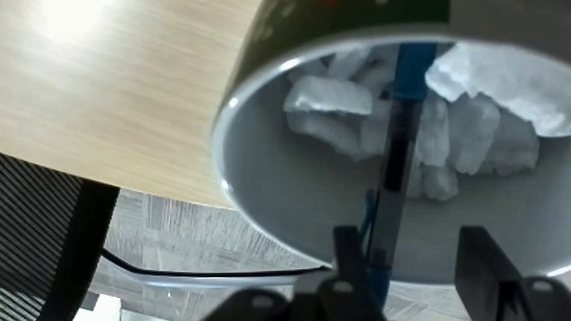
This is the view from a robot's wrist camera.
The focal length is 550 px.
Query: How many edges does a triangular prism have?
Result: Nine edges
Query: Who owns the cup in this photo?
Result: Can't tell from the photo
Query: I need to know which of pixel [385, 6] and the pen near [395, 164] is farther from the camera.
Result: The pen near [395, 164]
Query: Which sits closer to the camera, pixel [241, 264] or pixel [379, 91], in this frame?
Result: Pixel [379, 91]
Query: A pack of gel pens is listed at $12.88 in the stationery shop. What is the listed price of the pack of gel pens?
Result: The pack of gel pens is listed at $12.88.
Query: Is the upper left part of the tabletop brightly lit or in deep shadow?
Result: Brightly lit
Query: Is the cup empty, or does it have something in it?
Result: It has something in it
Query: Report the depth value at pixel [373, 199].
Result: 189 millimeters
